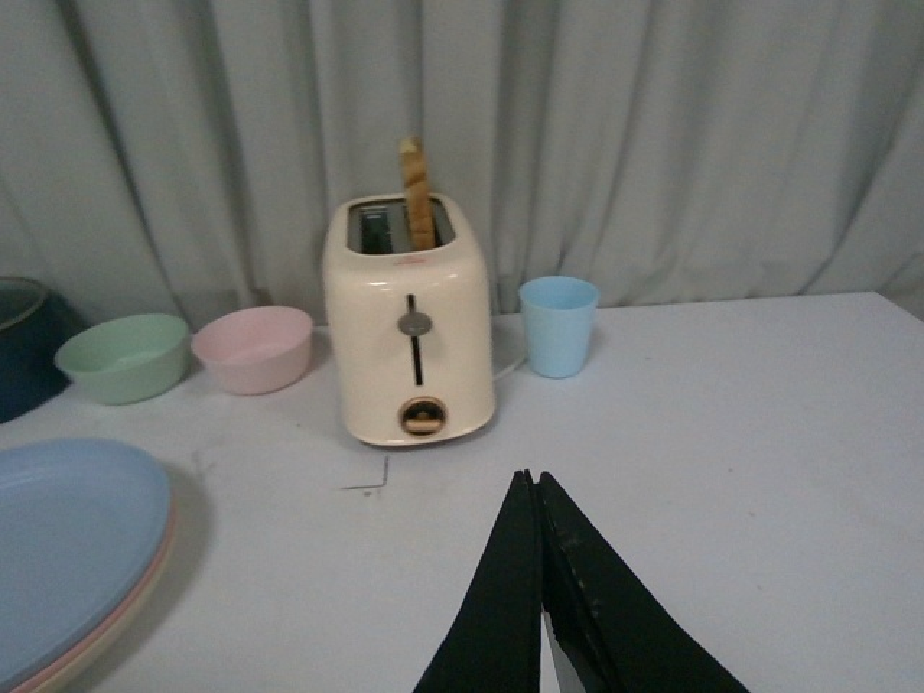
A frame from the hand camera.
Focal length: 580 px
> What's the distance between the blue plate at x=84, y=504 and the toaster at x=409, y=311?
29.4 cm.
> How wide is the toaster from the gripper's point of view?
12.7 cm.
